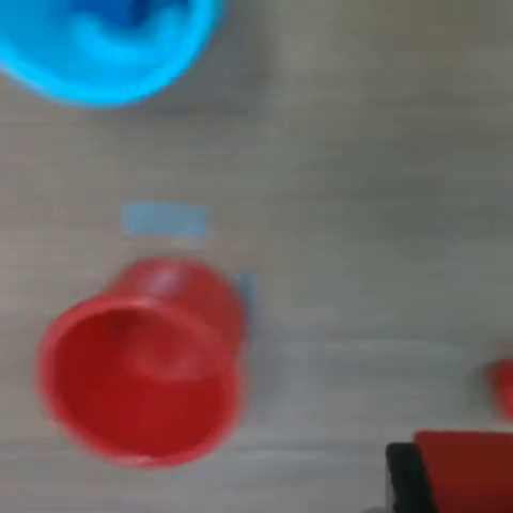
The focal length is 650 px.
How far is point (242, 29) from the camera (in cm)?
31.5
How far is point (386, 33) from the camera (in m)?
0.314
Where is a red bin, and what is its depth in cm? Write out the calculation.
Location: (139, 362)
Edge pixels: (135, 465), (145, 260)
Size in the image = √((145 - 135)² + (465 - 260)²) = 205 px
Real size ≈ 10.5 cm
Depth = focal length · real size / size in the image = 650 · 10.5 / 205 = 33.3 cm
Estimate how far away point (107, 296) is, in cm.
29.7
